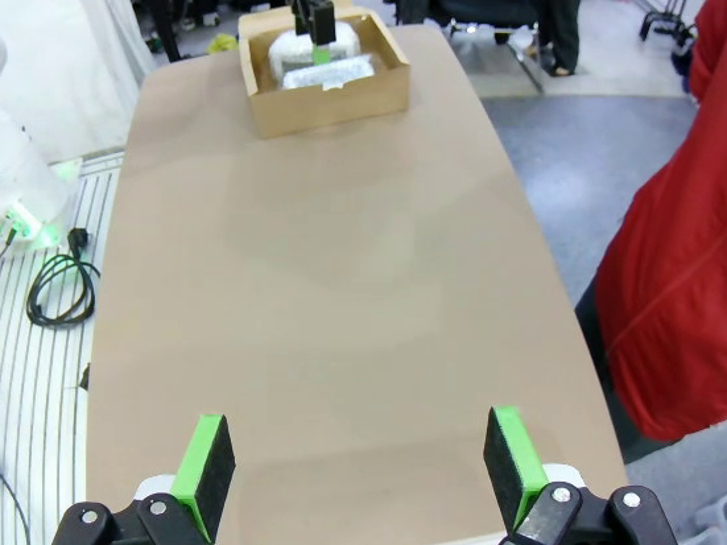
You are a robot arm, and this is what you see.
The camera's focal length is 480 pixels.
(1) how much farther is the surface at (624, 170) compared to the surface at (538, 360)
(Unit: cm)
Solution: 139.3 centimetres
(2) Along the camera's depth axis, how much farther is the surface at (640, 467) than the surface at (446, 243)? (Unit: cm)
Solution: 64.5 centimetres
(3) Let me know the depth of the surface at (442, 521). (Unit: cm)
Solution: 42.5 centimetres
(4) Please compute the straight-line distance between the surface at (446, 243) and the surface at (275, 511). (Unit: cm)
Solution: 37.4 centimetres
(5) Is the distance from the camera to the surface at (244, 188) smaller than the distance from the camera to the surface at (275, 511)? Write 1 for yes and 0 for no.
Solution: 0
